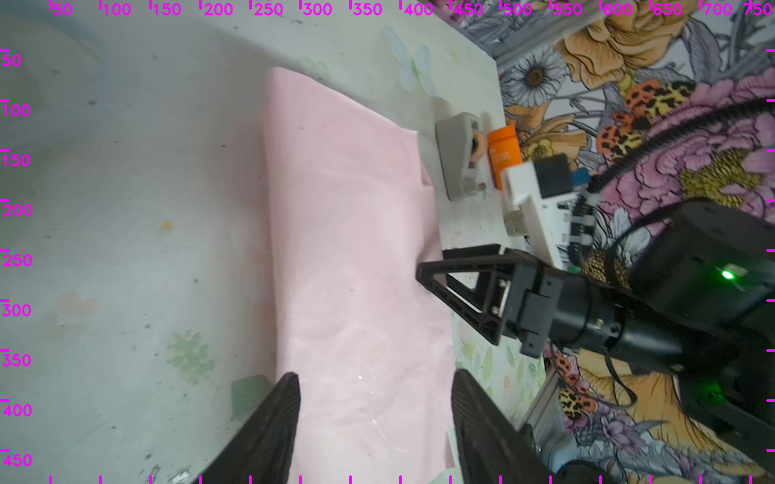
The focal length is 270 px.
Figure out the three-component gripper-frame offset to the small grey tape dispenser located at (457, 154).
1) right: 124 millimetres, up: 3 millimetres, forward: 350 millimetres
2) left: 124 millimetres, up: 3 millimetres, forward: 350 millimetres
1
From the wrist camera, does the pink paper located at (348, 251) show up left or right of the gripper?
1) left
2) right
1
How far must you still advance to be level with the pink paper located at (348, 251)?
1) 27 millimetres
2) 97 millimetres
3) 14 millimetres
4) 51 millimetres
2
